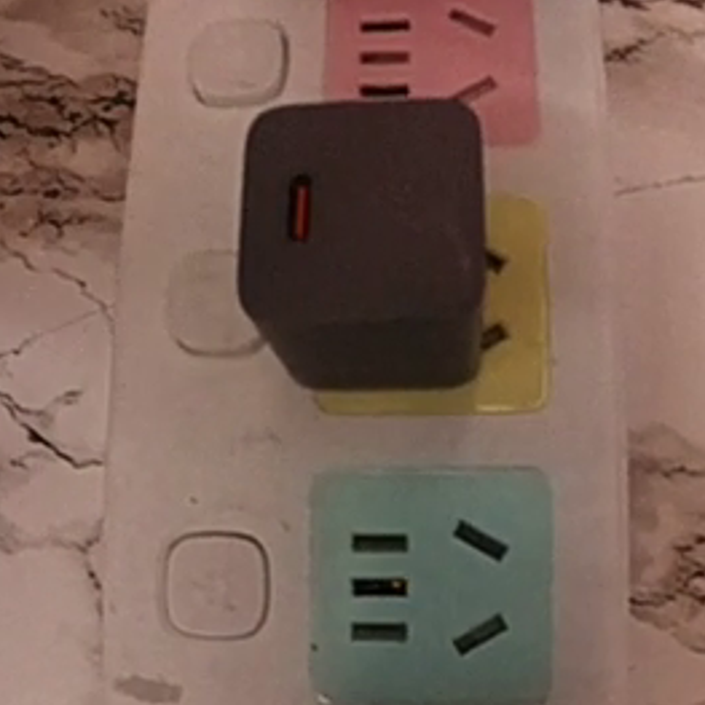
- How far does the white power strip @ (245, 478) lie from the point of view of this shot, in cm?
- approx. 13 cm
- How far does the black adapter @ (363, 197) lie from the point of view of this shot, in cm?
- approx. 10 cm
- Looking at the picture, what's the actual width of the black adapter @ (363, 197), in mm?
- approx. 28 mm
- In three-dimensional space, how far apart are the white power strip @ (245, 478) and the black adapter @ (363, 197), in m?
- approx. 0.05 m
